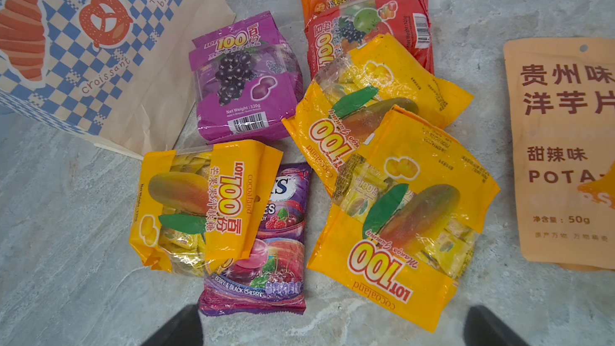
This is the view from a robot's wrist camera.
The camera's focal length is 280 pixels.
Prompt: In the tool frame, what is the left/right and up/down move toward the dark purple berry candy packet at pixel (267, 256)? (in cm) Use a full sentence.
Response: It's 8.2cm to the left and 14.3cm down in the gripper's frame.

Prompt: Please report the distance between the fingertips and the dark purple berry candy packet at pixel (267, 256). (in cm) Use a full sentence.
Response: The gap between the jaw tips and the dark purple berry candy packet at pixel (267, 256) is about 24.1cm.

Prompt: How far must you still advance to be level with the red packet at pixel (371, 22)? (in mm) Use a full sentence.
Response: In the pointing direction, the distance still to close between the jaws and the red packet at pixel (371, 22) is 342mm.

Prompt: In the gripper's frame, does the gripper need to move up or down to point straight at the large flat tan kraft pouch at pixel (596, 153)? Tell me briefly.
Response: It's down in the gripper's frame.

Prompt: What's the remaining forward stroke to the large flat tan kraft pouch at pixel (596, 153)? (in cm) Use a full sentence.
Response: Measured along the approach axis, the fingertips are short of the large flat tan kraft pouch at pixel (596, 153) by 19.6cm.

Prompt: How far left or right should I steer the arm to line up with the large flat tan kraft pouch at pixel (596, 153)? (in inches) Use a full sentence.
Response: The sideways correction needed to align the end effector with the large flat tan kraft pouch at pixel (596, 153) is 10.2in to the right.

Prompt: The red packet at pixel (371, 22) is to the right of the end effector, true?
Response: Yes

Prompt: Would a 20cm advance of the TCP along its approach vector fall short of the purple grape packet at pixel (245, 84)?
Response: Yes

